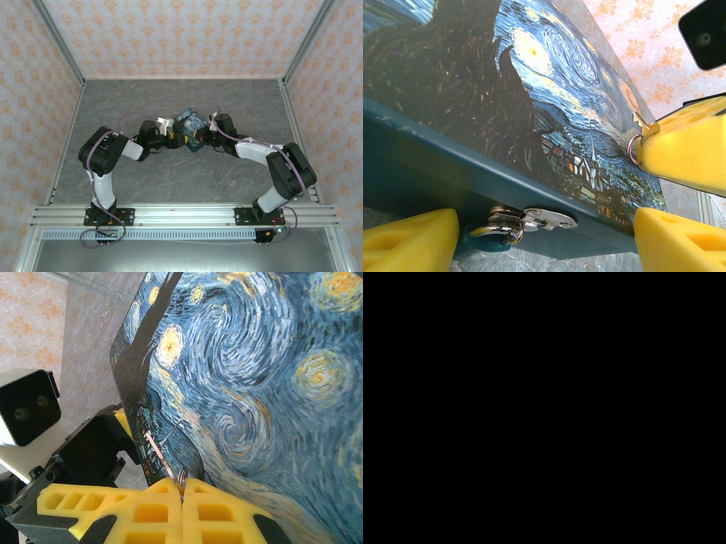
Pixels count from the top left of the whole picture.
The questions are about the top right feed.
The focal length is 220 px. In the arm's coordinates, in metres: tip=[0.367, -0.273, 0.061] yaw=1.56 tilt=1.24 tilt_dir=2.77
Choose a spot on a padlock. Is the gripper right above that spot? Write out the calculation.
Padlock: pixel (476, 245)
Going straight down, the gripper lands at: (544, 219)
Gap right in the picture ≈ -0.016 m
Gap up in the picture ≈ -0.009 m
Picture right, in the arm's axes = (cos(yaw), sin(yaw)) = (cos(1.56), sin(1.56)) = (0.011, 1.000)
Picture up, in the arm's axes = (-sin(yaw), cos(yaw)) = (-1.000, 0.011)
Move = gap right × picture right + gap up × picture up = -0.016 × (0.011, 1.000) + (-0.009) × (-1.000, 0.011) = (0.009, -0.016) m
New position = tip + move = (0.367, -0.273) + (0.009, -0.016) = (0.376, -0.289) m
Length of the move = √(0.009² + (-0.016)²) = 0.018 m
Lined up (within 0.02 m)? 0.018 < 0.02, so yes
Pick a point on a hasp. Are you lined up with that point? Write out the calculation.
Hasp: pixel (547, 219)
Going straight down, the gripper lands at: (544, 219)
Gap right in the picture ≈ -0.012 m
Gap up in the picture ≈ -0.005 m
Picture right, in the arm's axes = (cos(yaw), sin(yaw)) = (cos(1.56), sin(1.56)) = (0.011, 1.000)
Picture up, in the arm's axes = (-sin(yaw), cos(yaw)) = (-1.000, 0.011)
Move = gap right × picture right + gap up × picture up = -0.012 × (0.011, 1.000) + (-0.005) × (-1.000, 0.011) = (0.005, -0.012) m
New position = tip + move = (0.367, -0.273) + (0.005, -0.012) = (0.372, -0.285) m
Length of the move = √(0.005² + (-0.012)²) = 0.013 m
Lined up (within 0.02 m)? 0.013 < 0.02, so yes
